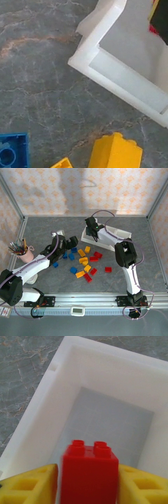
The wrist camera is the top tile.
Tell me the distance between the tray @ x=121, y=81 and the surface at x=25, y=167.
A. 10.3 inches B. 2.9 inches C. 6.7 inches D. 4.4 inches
D.
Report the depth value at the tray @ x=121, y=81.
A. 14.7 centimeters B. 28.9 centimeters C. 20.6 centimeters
B.
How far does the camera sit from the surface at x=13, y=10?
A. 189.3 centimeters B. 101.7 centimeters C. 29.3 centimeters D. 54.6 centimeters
C.
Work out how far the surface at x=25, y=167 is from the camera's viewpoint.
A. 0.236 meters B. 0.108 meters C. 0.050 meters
A.
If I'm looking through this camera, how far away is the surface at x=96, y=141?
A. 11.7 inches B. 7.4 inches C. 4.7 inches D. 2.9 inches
A.
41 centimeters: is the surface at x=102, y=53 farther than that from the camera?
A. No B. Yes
A.
